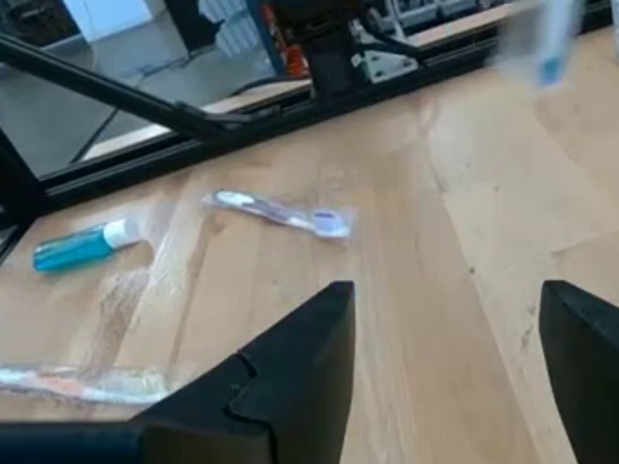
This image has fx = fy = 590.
**Depth to the point at (324,201), please. In m, please.**
Estimated at 0.468 m.

**What's the depth of the point at (292,20) in this frame? In m, please.**
Estimated at 0.545 m.

**Please tell me the depth of the point at (263,253) as seen from the camera. In m, please.**
Somewhere near 0.436 m.

**Estimate the distance that separates the point at (204,137) and the point at (324,201). In m, please.**
The distance is about 0.207 m.

**Which one is closer to the lens, the point at (204,137) or the point at (122,342), in this image?**
Going with the point at (122,342).

